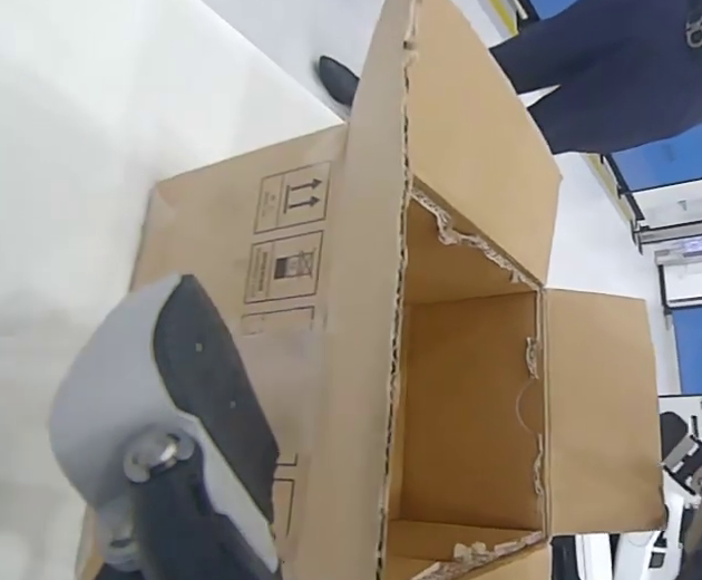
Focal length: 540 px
1. the depth at the box at 464,172?
A) 365 mm B) 563 mm
A) 365 mm
2. Which is further off, pixel 498,93 or pixel 10,67?
A) pixel 498,93 B) pixel 10,67
A) pixel 498,93
3. How far is pixel 598,504 to the box at 464,172?
A) 87 mm B) 311 mm C) 165 mm
B) 311 mm
4. How much distance separates the camera from pixel 30,107?
A) 180 mm B) 329 mm
B) 329 mm
